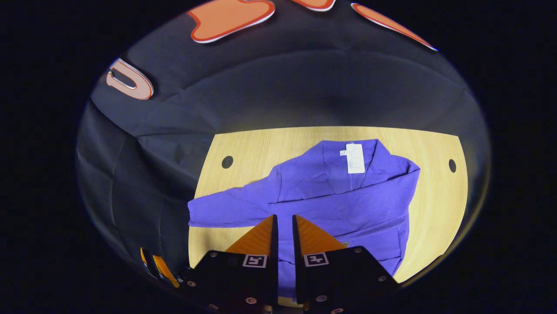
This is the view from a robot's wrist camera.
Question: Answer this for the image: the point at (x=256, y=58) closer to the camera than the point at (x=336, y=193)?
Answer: yep

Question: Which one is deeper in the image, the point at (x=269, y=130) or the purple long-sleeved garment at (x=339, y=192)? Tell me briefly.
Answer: The point at (x=269, y=130), it's more distant.

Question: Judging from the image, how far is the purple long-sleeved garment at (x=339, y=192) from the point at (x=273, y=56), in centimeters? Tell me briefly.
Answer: 36 centimeters or so.

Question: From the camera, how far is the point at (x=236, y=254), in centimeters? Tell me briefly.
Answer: Around 7 centimeters.

